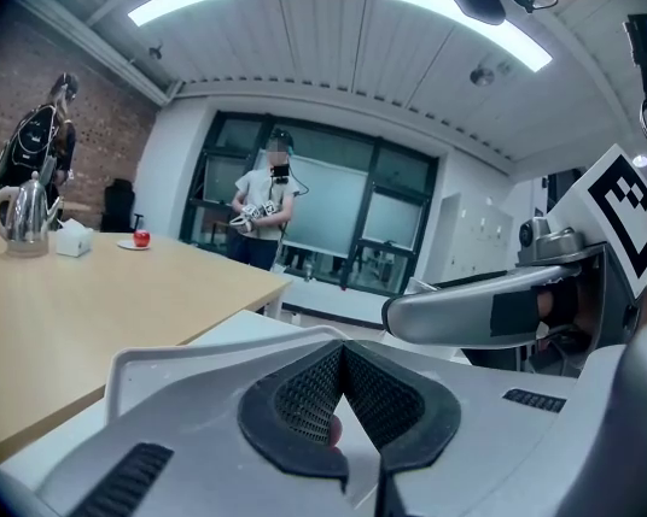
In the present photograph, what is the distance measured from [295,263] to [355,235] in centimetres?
90.1

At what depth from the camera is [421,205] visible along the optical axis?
7.513 ft

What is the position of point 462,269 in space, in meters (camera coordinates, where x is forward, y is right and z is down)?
(1.622, 1.465, 0.129)

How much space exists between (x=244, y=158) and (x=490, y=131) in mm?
3336

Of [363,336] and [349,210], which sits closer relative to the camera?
[363,336]

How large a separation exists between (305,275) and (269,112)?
2381 millimetres

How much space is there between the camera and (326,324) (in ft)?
6.813

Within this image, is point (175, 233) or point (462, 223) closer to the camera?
point (462, 223)

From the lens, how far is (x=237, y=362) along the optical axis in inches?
9.52

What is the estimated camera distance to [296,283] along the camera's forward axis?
219.2 centimetres

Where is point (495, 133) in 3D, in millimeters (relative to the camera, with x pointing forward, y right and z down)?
(1427, 2145, -1587)

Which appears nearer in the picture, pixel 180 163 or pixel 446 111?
pixel 446 111

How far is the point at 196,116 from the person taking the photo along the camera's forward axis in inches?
77.14

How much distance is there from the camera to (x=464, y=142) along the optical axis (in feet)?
5.807

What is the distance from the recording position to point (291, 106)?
196.1 cm

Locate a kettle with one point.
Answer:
[21,216]

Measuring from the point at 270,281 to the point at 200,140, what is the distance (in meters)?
2.812

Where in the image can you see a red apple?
(139, 238)

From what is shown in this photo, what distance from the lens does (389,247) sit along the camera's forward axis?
2362 mm
